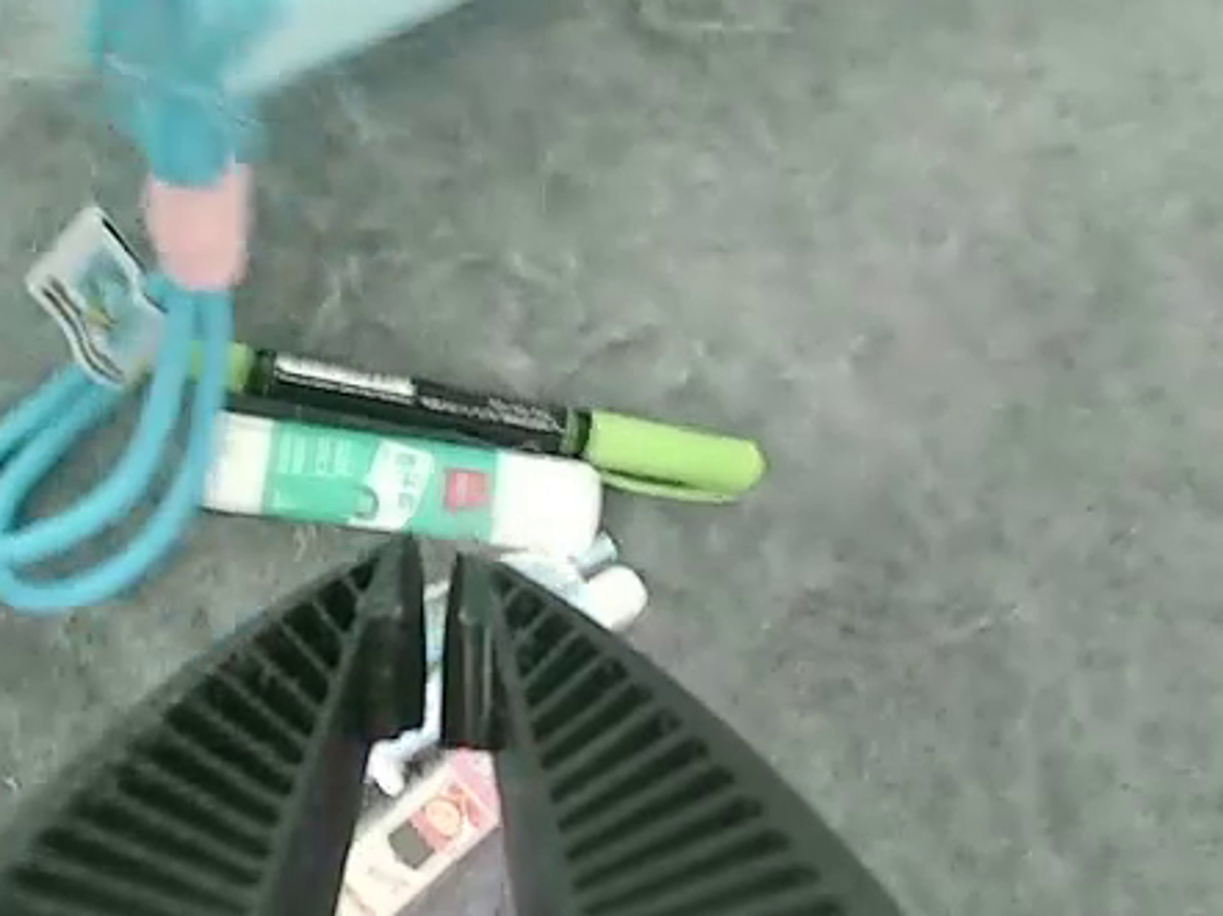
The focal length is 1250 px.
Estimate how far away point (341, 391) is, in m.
0.268
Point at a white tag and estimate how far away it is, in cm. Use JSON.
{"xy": [87, 280], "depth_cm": 26.6}
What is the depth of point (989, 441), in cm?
30.4
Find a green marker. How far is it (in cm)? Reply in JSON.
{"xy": [646, 455], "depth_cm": 27.7}
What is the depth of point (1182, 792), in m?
0.303
